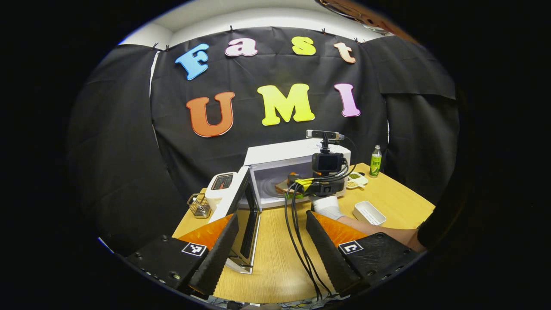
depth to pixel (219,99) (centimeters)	71.9
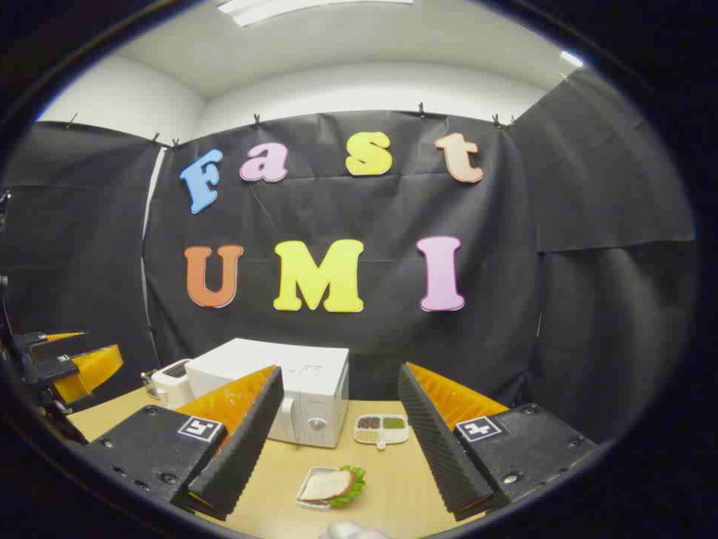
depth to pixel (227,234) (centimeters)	92.9
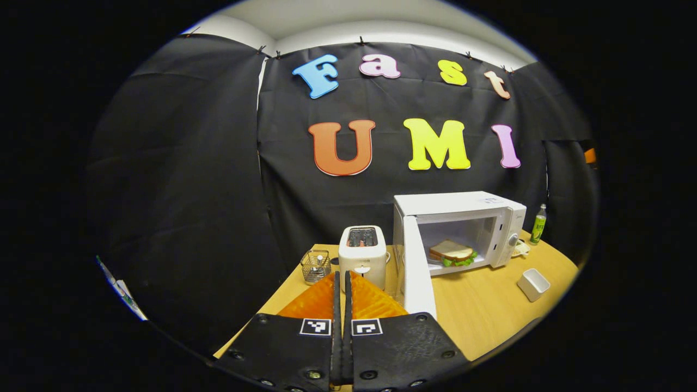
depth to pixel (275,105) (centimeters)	72.6
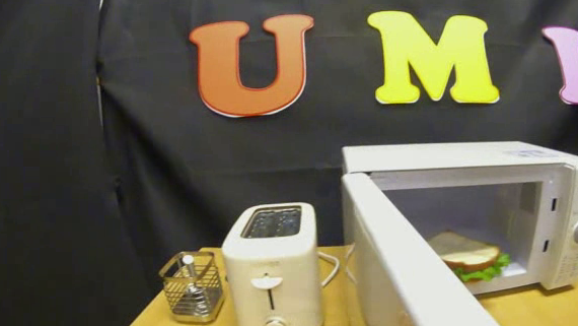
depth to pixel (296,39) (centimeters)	76.3
